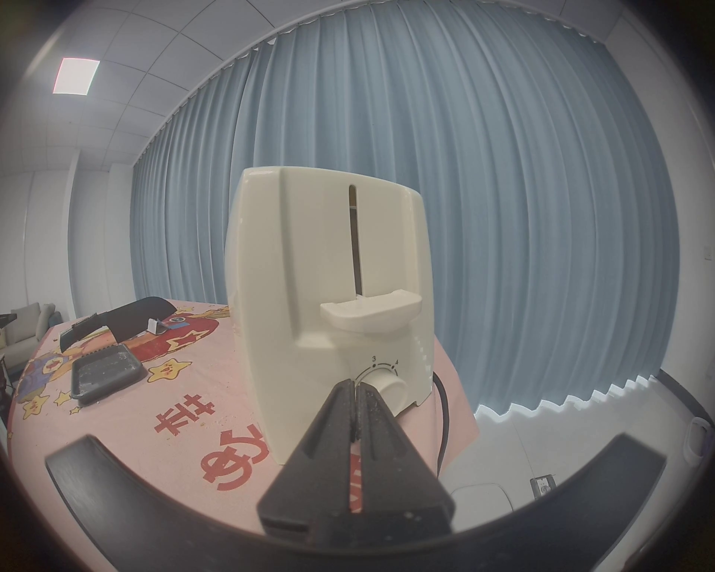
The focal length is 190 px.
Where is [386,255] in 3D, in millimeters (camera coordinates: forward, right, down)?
(109, 17, -17)

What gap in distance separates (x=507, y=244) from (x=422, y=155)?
1.785ft

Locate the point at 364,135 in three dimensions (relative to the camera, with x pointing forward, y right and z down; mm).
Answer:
(787, 38, -722)

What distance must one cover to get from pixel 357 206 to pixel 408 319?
0.212 feet

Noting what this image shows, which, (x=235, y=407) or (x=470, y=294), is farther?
(x=470, y=294)

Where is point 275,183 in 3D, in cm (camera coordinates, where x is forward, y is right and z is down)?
(7.2, -3.4, -4.3)

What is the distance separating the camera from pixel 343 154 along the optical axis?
2.733 feet

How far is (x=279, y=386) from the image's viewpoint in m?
0.080

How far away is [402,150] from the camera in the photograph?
742mm

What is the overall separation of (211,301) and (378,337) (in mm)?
1641

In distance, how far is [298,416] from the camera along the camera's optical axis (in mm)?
83

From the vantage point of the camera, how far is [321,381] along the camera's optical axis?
3.43 inches

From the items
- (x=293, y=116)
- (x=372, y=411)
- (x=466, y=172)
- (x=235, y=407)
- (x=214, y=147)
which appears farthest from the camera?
(x=214, y=147)

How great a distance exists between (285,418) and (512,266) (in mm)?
952

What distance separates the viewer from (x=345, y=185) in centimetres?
9.4

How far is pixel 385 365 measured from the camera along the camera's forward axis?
0.106 metres

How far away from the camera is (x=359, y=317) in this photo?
8.1cm

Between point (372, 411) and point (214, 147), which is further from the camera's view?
point (214, 147)

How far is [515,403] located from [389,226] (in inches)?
49.55

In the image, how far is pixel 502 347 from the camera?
0.762 metres

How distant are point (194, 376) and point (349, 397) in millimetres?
209

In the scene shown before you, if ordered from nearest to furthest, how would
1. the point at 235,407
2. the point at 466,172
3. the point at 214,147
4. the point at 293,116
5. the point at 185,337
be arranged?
the point at 235,407, the point at 185,337, the point at 466,172, the point at 293,116, the point at 214,147

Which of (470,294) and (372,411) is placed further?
(470,294)
